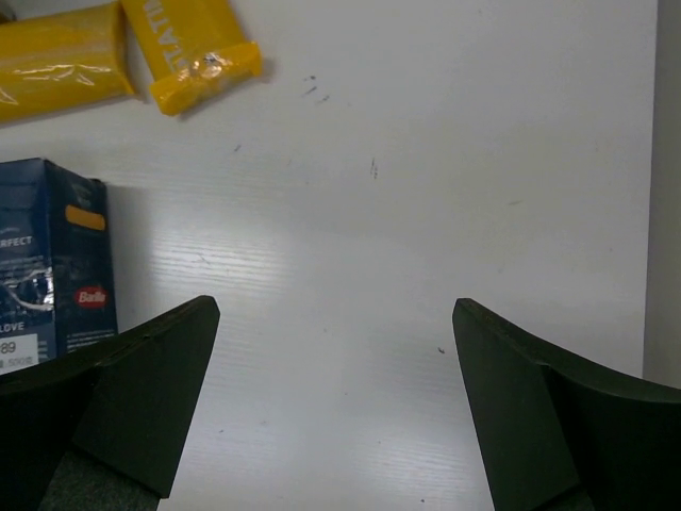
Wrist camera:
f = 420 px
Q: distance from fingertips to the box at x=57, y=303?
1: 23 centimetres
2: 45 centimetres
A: 1
